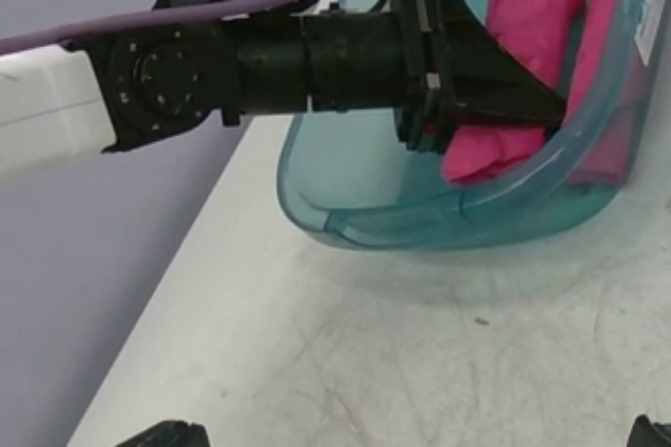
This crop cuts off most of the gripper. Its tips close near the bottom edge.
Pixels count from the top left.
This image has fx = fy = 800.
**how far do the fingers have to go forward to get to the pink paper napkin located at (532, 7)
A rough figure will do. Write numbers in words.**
Three hundred ninety-four millimetres

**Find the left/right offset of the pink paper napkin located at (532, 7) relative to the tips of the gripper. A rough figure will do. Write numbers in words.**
Seventy-five millimetres right

